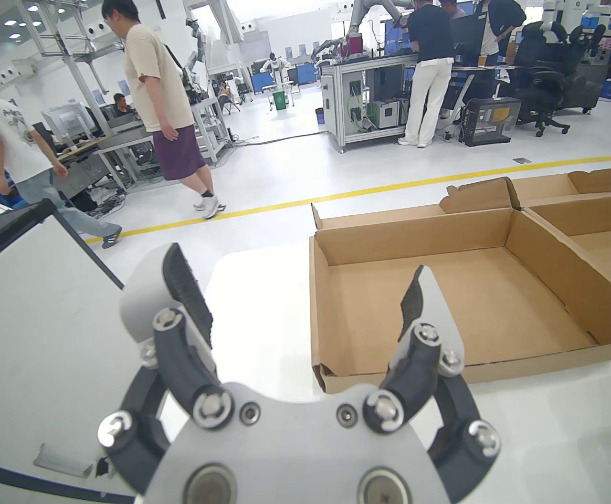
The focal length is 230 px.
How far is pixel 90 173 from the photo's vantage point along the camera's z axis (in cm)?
304.7

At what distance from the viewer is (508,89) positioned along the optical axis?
2338mm

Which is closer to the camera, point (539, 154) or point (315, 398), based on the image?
point (315, 398)

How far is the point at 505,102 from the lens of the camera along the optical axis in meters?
2.21

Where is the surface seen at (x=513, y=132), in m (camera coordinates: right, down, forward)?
(2.626, -1.497, 2.572)

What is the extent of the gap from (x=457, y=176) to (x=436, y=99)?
1.00 m

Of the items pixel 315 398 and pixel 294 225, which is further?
pixel 294 225

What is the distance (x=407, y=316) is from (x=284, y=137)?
4.26 meters

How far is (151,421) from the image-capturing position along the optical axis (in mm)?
66

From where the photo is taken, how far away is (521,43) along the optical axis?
2.06 meters

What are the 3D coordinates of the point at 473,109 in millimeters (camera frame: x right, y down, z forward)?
(1897, -1577, 2326)

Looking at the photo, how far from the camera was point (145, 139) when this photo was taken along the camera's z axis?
2.91 metres

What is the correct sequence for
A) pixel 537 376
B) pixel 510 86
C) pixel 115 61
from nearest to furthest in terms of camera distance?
pixel 537 376, pixel 510 86, pixel 115 61

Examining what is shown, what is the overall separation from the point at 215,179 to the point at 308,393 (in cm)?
315.6

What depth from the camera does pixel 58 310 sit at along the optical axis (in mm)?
381

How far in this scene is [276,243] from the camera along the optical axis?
1710 millimetres

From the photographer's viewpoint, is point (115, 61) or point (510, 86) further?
point (115, 61)

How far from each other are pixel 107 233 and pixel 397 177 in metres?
2.81

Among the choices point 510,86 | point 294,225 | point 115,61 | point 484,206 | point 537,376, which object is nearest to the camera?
point 537,376

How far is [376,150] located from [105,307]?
3.00 meters

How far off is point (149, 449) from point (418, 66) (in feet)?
10.15

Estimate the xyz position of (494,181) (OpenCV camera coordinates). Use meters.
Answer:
(0.334, -0.125, 0.370)

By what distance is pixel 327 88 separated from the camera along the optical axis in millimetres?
2779
